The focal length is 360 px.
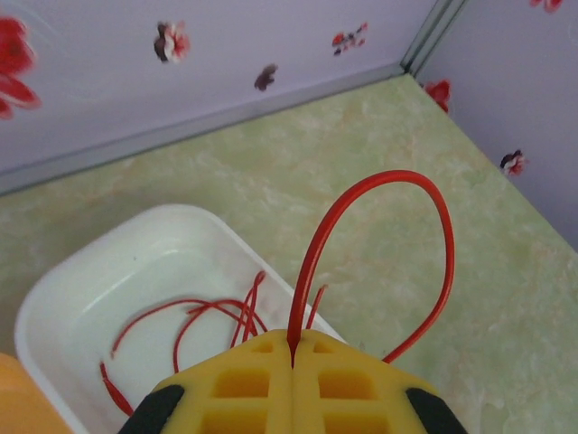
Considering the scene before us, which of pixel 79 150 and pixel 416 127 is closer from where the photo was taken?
pixel 79 150

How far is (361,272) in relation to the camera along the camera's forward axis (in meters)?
0.39

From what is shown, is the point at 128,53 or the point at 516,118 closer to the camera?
the point at 128,53

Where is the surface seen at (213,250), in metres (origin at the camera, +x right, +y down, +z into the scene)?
(-0.069, 0.030, 0.324)

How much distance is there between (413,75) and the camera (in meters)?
0.63

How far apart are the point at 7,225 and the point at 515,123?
0.67m

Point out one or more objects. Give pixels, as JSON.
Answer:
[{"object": "red cable", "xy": [388, 173]}]

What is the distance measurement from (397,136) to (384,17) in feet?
0.56

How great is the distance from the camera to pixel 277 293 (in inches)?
11.67

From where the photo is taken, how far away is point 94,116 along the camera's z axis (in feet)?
1.19

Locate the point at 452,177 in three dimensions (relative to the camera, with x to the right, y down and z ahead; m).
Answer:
(0.229, -0.055, 0.496)

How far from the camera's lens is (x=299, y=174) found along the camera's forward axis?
0.43 m

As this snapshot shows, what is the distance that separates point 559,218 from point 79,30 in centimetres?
66.9

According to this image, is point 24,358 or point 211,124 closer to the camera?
point 24,358

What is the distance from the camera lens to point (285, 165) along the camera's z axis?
0.43 m

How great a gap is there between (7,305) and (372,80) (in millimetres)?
548

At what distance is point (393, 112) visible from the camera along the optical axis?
53.4cm

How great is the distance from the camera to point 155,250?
32.0 cm
